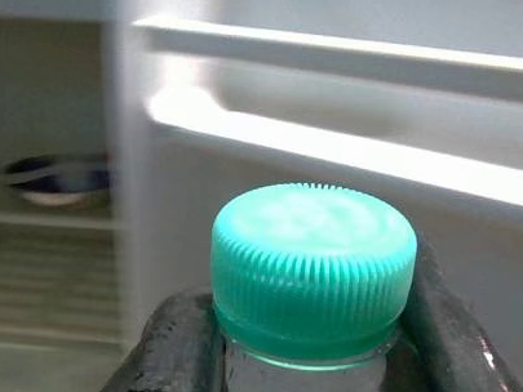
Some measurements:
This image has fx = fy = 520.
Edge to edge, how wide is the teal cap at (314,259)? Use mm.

28 mm

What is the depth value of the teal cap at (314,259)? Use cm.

6.8 cm

